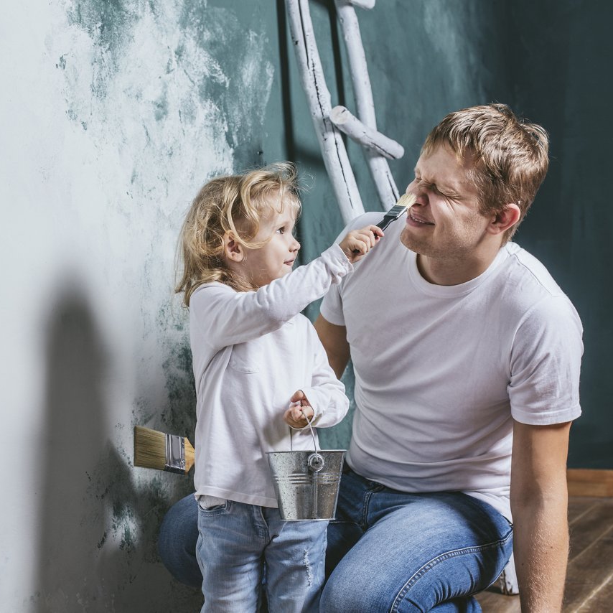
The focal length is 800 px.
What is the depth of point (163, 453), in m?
1.542
